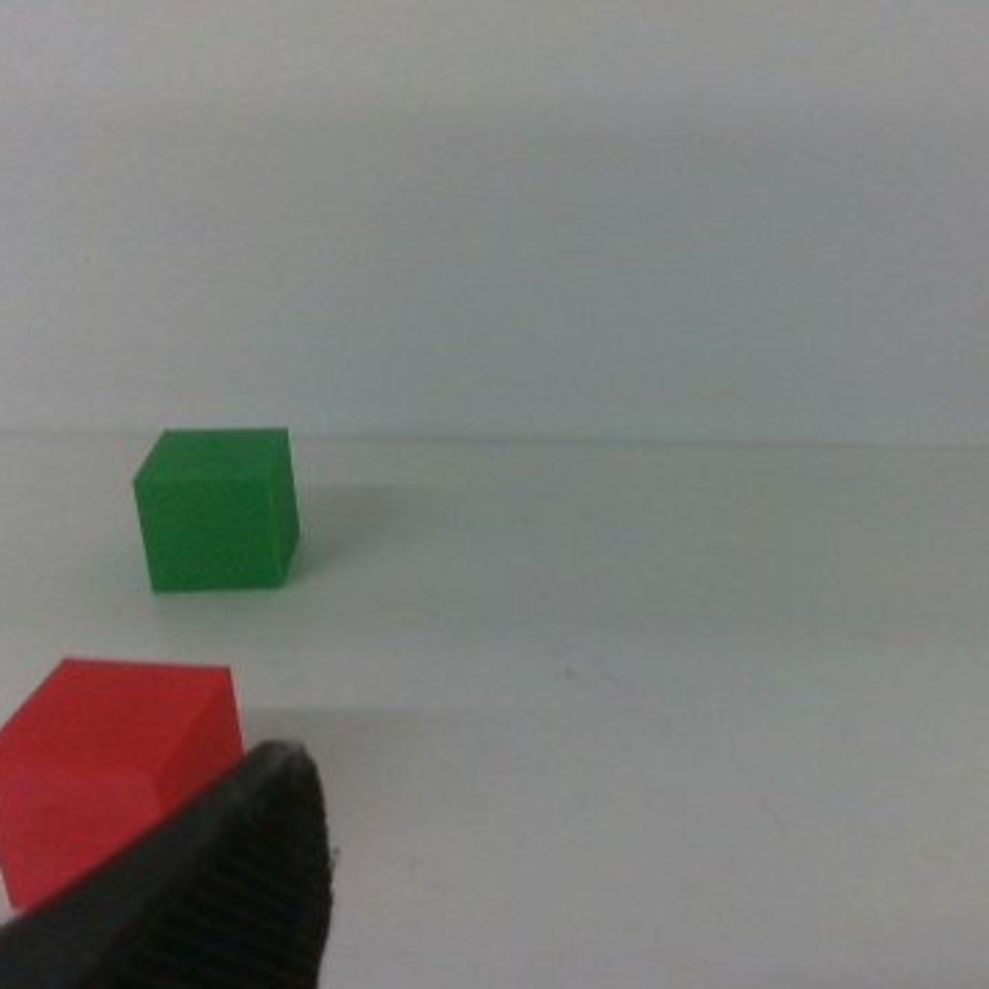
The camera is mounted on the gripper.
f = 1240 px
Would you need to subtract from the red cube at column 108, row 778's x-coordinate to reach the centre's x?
no
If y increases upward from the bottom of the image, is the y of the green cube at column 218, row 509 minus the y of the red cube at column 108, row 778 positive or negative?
positive
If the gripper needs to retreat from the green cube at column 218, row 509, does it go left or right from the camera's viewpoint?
right
